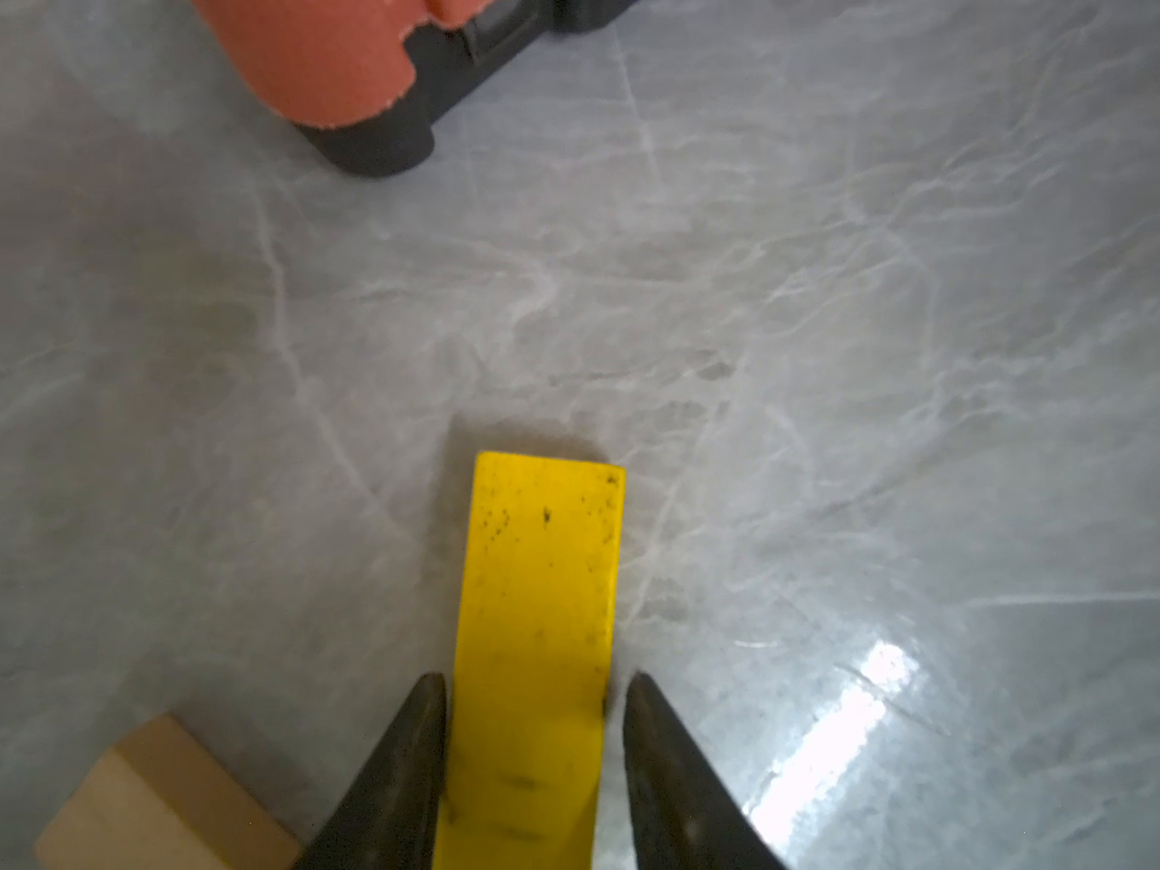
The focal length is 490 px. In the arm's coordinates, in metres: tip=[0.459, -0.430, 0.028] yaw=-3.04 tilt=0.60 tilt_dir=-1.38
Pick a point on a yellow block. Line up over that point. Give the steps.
Yellow block: at (539, 603)
Spot straight below the gripper: (532, 705)
Gap right in the image ≈ 0.002 m
Gap up in the image ≈ 0.019 m
Image right, in the arm's axes = (cos(yaw), sin(yaw)) = (cos(-3.04), sin(-3.04)) = (-0.995, -0.101)
Image up, in the arm's axes = (-sin(yaw), cos(yaw)) = (0.101, -0.995)
Move = gap right × image right + gap up × image up = 0.002 × (-0.995, -0.101) + 0.019 × (0.101, -0.995) = (0.000, -0.019) m
Goal = tip + move = (0.459, -0.430) + (0.000, -0.019) = (0.459, -0.449) m
Length of the move = √(0.000² + (-0.019)²) = 0.019 m
Lined up before moving (within 0.02 m)? 0.019 < 0.02, so yes
